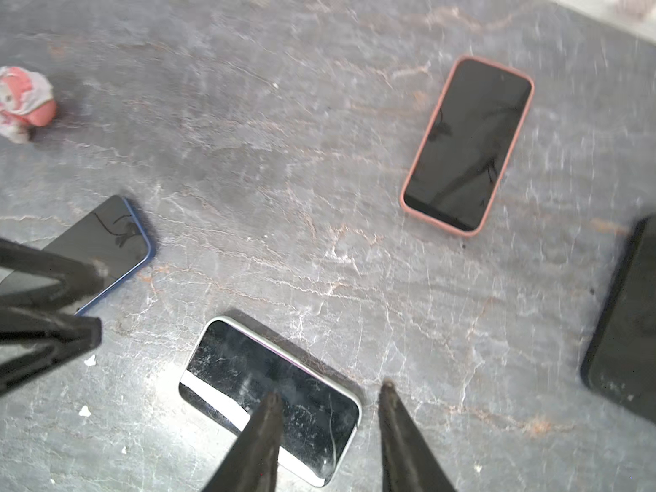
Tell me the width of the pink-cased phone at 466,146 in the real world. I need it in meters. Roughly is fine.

0.07 m

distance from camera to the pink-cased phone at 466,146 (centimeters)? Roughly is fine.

25 cm

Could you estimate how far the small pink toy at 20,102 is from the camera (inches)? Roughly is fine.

10 in

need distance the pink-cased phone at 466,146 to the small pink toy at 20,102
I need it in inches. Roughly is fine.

16 in

